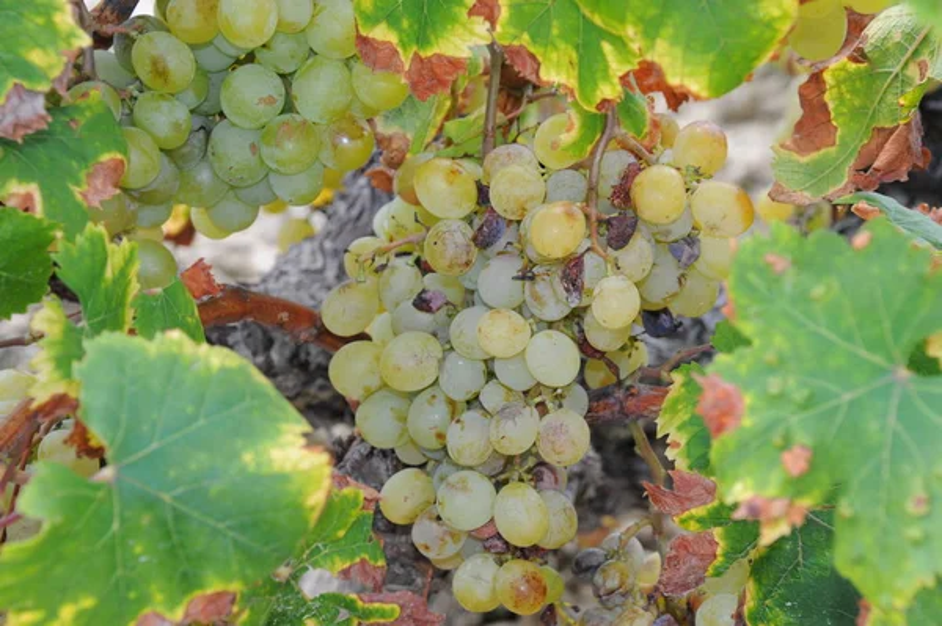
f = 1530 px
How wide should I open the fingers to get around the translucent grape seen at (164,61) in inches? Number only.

0.7

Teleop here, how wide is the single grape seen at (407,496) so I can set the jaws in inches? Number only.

0.6

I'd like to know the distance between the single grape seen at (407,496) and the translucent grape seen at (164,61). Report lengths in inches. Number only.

5.2

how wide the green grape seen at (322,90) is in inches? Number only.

0.6

